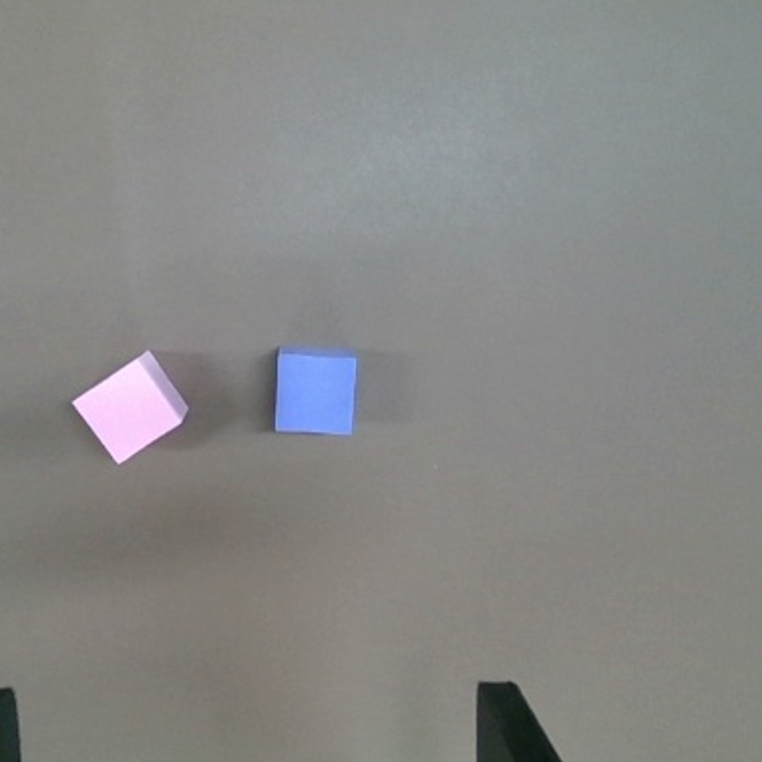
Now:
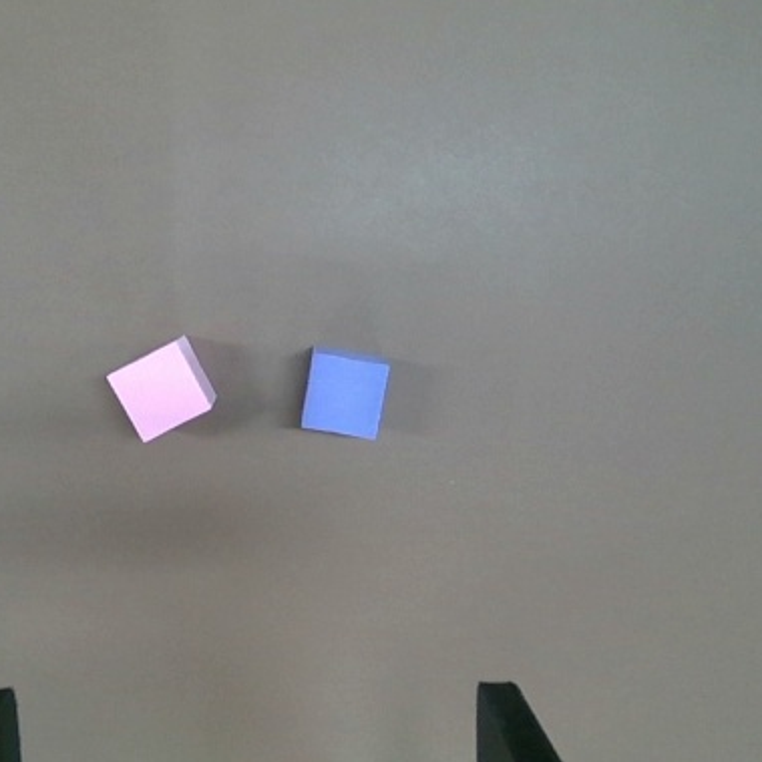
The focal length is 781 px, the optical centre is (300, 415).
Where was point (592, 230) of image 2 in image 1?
[548, 196]
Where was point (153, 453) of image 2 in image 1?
[130, 472]
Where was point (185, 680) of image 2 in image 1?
[192, 694]
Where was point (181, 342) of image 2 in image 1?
[145, 358]
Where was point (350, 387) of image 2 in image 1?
[320, 384]
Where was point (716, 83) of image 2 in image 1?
[658, 31]
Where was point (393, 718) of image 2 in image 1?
[404, 709]
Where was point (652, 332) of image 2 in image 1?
[621, 293]
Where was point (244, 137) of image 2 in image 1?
[183, 143]
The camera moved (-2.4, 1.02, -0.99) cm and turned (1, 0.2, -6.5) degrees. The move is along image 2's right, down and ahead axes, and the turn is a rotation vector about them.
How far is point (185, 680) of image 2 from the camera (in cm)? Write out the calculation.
In image 1: (192, 694)
Lens distortion: small
Without the rotation = (192, 694) rotated by (-1, -0.2, 6.5) degrees = (157, 695)
Parallax in x = 157 − 185 = -28 px
Pixels from centre = 157 − 300 = -143 px
Depth = (focal length × move right − pixels from centre × move ahead) ÷ parallax = (781 × (-2.4) − (-143) × (-0.99)) ÷ (-28) = (-1874.4 − 141.57) ÷ (-28) = -2015.97 ÷ (-28) = 72.0 cm
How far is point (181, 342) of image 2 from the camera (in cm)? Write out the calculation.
In image 1: (145, 358)
Lens distortion: small
Without the rotation = (145, 358) rotated by (-1, -0.2, 6.5) degrees = (149, 354)
Parallax in x = 149 − 181 = -32 px
Pixels from centre = 149 − 300 = -151 px
Depth = (focal length × move right − pixels from centre × move ahead) ÷ parallax = (781 × (-2.4) − (-151) × (-0.99)) ÷ (-32) = (-1874.4 − 149.49) ÷ (-32) = -2023.89 ÷ (-32) = 63.2 cm
